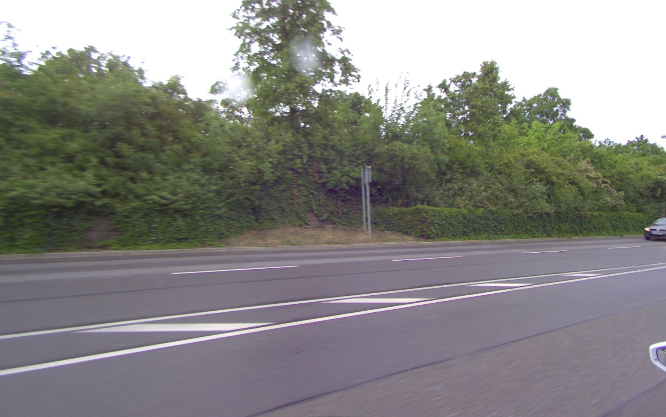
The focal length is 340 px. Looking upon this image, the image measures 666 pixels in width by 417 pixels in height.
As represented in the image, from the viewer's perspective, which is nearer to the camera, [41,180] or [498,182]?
[41,180]

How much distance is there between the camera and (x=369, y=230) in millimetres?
15147

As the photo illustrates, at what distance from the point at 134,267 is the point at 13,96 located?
23.7ft

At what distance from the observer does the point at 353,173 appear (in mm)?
15944

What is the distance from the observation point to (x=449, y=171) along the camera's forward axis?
722 inches

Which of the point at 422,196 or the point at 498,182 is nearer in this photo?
the point at 422,196

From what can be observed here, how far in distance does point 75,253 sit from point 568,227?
24337 millimetres

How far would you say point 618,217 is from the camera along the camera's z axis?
77.5 feet

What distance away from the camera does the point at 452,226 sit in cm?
1660

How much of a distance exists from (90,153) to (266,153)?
6.30 m

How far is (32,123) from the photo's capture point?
10580 mm

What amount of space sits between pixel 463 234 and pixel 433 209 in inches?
81.0

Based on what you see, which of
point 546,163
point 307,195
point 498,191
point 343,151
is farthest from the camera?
point 546,163

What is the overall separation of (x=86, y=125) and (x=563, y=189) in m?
24.9

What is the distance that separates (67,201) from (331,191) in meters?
9.66

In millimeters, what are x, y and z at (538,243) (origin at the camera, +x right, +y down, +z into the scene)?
(8997, 1400, 15177)

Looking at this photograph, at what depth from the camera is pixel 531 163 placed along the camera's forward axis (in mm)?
21478

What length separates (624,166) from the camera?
26.7 meters

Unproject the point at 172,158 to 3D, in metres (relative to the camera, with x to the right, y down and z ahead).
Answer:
(-5.66, -1.75, 11.88)

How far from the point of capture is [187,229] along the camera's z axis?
11279mm

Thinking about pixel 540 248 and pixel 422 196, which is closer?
pixel 540 248

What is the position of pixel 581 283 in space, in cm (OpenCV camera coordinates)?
(516, 145, 716)

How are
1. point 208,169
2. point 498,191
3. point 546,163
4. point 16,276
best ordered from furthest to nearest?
1. point 546,163
2. point 498,191
3. point 208,169
4. point 16,276
